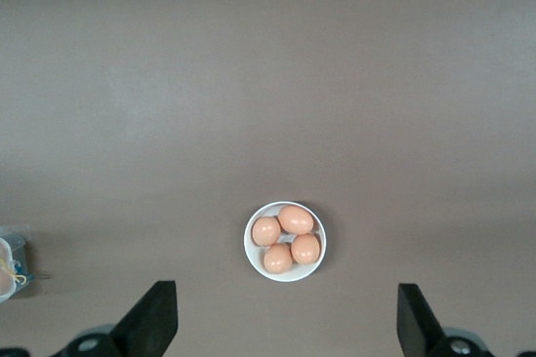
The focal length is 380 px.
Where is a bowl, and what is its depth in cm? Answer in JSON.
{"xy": [255, 252], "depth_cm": 55.3}
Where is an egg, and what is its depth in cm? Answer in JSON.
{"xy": [296, 219], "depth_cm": 53.3}
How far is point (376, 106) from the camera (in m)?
0.56
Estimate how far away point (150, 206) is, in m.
0.59
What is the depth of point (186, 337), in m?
0.61
